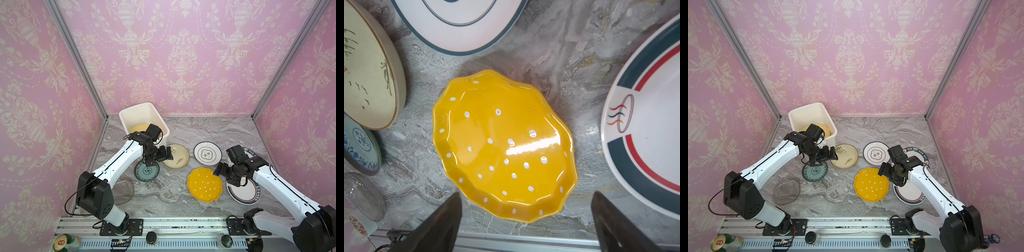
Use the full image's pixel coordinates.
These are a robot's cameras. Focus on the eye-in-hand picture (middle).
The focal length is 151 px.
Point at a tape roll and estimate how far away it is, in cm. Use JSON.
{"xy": [359, 224], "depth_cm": 46.2}
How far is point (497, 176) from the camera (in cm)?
21.9
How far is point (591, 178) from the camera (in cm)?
18.2
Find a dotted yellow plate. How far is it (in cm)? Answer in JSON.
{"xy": [504, 146], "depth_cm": 19.7}
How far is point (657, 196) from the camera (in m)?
0.148
